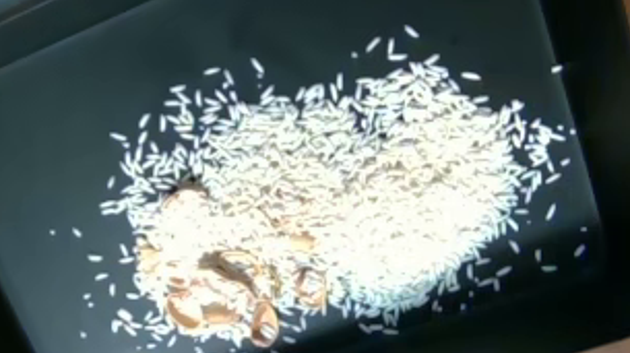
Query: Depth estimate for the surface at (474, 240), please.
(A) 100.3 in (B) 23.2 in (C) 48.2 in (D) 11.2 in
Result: (D)
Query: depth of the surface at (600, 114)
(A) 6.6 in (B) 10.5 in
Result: (B)
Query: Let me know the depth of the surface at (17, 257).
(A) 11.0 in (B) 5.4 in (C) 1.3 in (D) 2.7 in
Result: (A)
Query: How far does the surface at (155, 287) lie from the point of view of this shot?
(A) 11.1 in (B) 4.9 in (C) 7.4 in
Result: (A)
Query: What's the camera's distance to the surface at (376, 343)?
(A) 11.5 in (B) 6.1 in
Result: (A)
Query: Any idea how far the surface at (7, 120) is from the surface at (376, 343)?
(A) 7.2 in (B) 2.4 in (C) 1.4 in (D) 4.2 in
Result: (A)
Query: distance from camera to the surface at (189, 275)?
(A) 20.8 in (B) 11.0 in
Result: (B)
